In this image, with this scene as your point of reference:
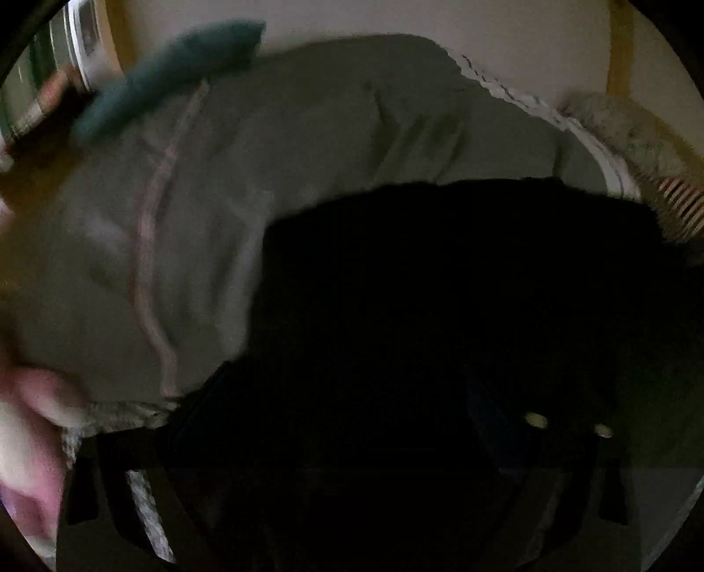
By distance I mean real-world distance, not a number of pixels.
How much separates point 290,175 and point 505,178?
0.180 m

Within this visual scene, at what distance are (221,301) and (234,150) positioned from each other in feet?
0.457

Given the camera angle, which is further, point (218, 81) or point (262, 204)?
point (218, 81)

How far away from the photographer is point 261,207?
18.7cm

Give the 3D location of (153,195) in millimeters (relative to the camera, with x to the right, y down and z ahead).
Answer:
(-185, -91, 192)

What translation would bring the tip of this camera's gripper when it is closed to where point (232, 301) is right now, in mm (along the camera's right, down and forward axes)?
(-85, -28, 51)

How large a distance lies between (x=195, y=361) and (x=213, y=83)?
1.372ft

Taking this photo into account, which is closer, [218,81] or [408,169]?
[408,169]

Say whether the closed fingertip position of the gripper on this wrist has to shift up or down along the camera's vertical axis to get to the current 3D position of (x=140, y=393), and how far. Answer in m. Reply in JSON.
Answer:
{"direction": "down", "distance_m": 0.064}

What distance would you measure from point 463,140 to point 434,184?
6.2cm

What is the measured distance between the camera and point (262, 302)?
7.06 inches

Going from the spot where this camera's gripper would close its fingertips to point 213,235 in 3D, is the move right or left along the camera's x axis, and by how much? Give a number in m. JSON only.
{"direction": "left", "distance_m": 0.104}

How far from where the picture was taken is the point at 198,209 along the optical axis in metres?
0.185

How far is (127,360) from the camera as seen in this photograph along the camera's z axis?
7.28 inches

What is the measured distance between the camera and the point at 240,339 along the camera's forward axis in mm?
179

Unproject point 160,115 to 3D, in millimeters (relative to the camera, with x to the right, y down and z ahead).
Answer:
(-286, -266, 262)

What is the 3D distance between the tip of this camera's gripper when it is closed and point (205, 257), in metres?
0.135

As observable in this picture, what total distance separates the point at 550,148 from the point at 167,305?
15.57 inches

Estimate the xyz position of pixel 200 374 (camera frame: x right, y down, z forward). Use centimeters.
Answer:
(-12.3, 6.7, 19.1)

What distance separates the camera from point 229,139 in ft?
0.709

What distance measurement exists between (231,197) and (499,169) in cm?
22.3

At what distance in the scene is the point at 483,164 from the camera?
18.9 cm

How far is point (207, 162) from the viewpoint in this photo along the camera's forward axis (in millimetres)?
202

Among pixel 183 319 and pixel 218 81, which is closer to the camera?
pixel 183 319

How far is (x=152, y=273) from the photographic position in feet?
0.588
